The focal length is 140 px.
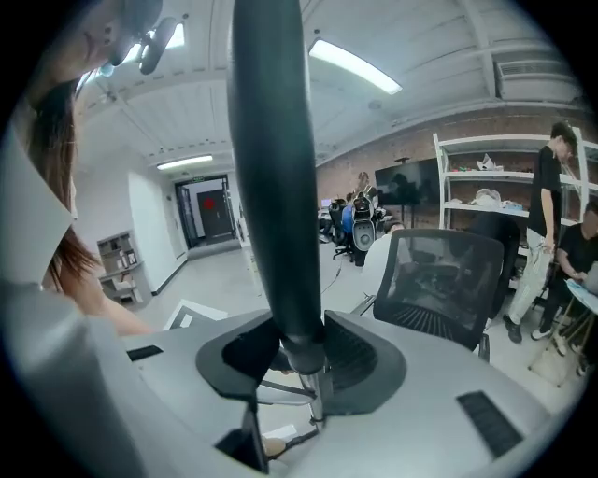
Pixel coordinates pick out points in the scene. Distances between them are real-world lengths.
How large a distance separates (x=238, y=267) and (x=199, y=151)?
115.44 inches

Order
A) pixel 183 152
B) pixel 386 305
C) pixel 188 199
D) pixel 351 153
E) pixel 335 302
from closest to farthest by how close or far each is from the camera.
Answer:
1. pixel 386 305
2. pixel 335 302
3. pixel 183 152
4. pixel 351 153
5. pixel 188 199

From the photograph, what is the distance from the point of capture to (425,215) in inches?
81.96

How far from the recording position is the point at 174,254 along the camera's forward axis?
313.3cm

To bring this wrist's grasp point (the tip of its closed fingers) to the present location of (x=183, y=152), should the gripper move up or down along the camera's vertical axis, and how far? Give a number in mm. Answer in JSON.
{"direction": "up", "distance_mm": 2134}

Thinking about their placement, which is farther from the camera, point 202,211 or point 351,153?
point 202,211

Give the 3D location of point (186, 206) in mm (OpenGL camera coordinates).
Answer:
(-4274, 1271, -4259)

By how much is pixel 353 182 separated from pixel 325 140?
56.64 inches

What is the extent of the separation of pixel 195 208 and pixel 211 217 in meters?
0.72

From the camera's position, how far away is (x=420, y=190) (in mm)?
1855

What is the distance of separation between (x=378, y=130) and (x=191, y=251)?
643.1 centimetres

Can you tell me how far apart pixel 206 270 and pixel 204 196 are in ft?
10.61

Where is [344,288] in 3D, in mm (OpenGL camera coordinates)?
(588, -666, -1926)

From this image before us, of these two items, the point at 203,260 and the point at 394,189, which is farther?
the point at 203,260

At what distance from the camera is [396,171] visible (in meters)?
2.14

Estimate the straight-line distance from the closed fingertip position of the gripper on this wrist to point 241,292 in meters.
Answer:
2.30

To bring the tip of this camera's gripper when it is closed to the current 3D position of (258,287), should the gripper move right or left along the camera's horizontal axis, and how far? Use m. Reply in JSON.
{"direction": "left", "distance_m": 0.670}

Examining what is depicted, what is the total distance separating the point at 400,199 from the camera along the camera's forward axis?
223.1 centimetres

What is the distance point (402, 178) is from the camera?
2086mm

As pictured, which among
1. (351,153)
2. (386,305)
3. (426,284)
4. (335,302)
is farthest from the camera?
(351,153)

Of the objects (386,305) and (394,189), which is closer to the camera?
(386,305)

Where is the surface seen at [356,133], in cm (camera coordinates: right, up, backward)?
(138.7, 279.7, -303.5)

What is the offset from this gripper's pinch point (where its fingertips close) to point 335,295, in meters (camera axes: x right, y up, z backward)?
(0.446, -0.672, -1.696)

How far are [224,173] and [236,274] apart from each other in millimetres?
3747

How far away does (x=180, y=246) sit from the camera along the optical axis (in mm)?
3675

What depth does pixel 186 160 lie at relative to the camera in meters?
2.22

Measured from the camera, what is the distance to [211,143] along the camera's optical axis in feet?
8.45
